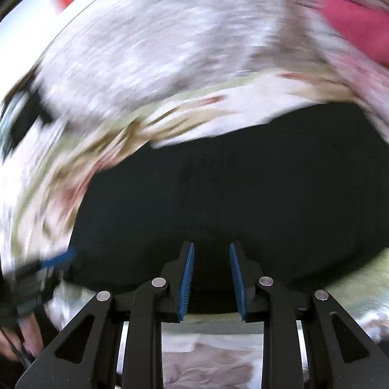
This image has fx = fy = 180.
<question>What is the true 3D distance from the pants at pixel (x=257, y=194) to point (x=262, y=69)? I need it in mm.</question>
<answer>Just about 410 millimeters.</answer>
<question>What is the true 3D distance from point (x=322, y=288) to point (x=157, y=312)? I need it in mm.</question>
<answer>Just about 105 millimeters.</answer>
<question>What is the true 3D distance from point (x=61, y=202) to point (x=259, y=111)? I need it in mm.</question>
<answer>Just about 447 millimeters.</answer>
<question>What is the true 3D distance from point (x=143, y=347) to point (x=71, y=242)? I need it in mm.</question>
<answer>Just about 250 millimeters.</answer>
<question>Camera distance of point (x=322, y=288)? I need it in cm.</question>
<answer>8.9 centimeters, roughly.</answer>
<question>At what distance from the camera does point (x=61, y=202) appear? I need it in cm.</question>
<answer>The depth is 35.2 centimeters.</answer>
